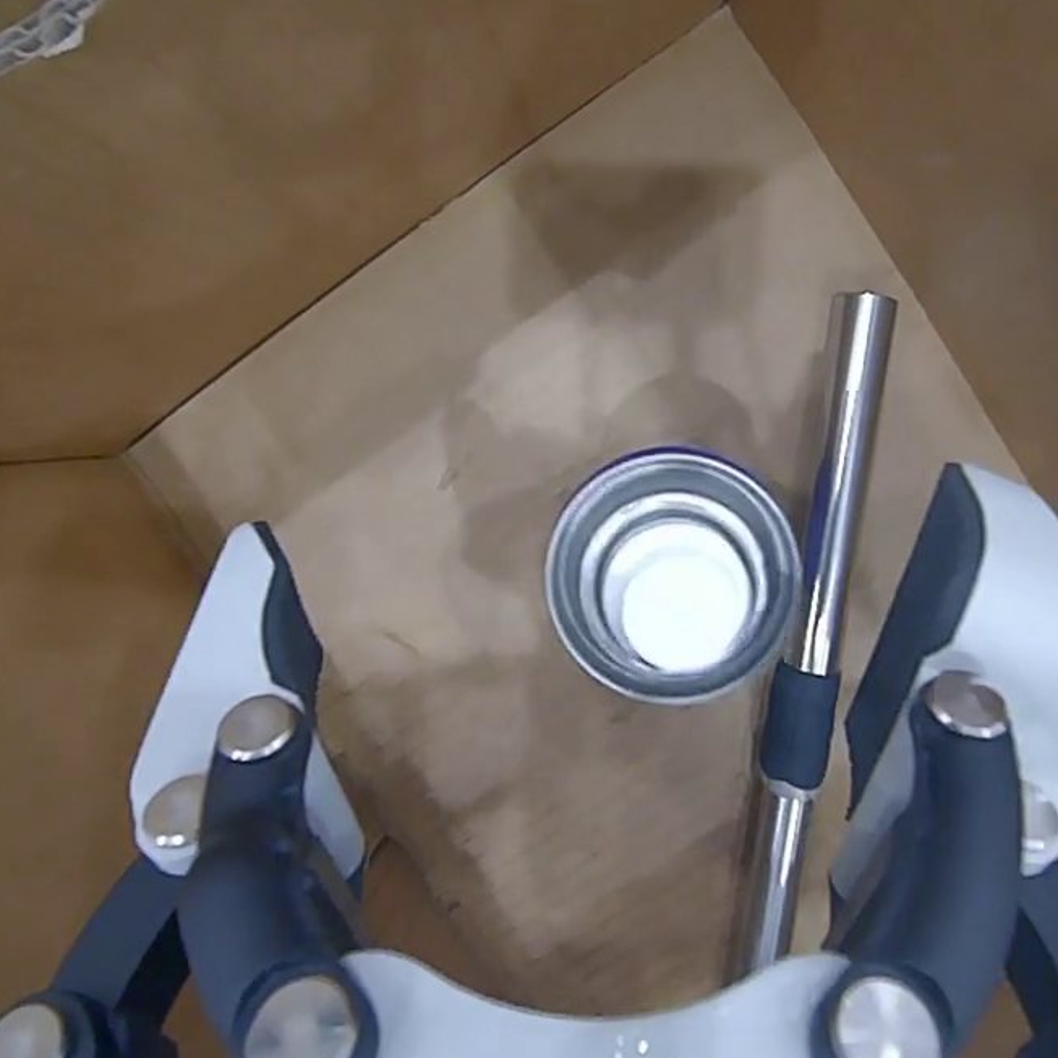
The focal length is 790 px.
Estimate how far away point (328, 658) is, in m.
0.236
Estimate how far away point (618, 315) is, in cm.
22.5
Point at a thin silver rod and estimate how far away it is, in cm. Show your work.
Pixel: (859, 334)
Opposite edges: (808, 673), (867, 292)
Span in pixels = sqrt((867 - 808)^2 + (673 - 292)^2) = 386 px
Actual span ≈ 10.3 cm
Distance from the camera = focal length * actual span / span in pixels = 790 * 10.3 / 386 = 21.1 cm
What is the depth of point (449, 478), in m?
0.231
